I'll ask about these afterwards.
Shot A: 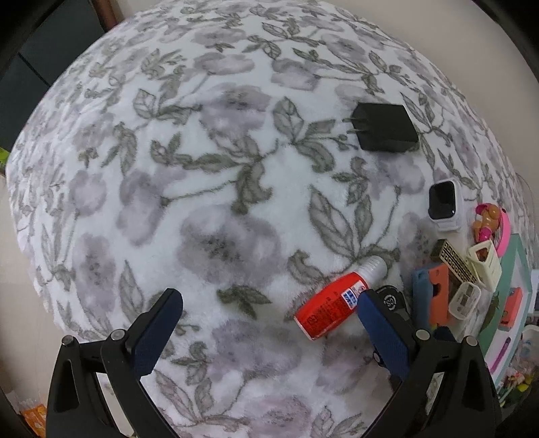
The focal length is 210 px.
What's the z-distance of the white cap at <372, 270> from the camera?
13.0 cm.

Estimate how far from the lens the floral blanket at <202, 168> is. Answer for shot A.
14.6 cm.

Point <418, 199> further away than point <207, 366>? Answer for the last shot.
Yes.

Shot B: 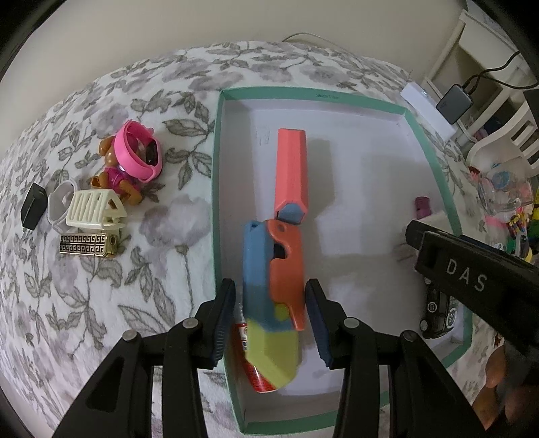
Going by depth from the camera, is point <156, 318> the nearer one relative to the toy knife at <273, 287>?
No.

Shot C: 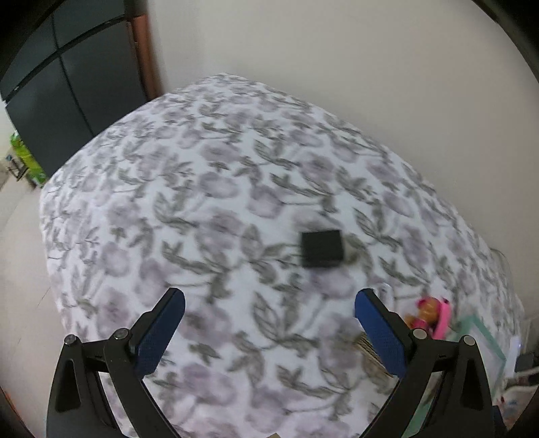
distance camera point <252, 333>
21.1 cm.

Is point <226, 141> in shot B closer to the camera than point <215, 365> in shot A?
No.

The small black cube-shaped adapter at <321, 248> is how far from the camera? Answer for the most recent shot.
23.6 cm.

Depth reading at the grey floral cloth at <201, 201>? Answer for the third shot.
28.8 cm.

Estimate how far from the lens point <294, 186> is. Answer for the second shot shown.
12.3 cm.

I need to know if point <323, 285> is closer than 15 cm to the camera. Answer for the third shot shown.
No.

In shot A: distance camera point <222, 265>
13.9 cm.

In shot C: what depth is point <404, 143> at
36.4 cm.

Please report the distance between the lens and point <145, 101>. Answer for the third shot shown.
101.6 cm.

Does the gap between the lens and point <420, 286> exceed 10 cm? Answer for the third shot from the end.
Yes.

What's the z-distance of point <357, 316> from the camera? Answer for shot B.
14.3 cm.

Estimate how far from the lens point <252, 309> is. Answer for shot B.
10.7 cm.

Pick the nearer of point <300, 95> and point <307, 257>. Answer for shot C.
Point <307, 257>.

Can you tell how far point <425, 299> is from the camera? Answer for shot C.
21.1 cm.

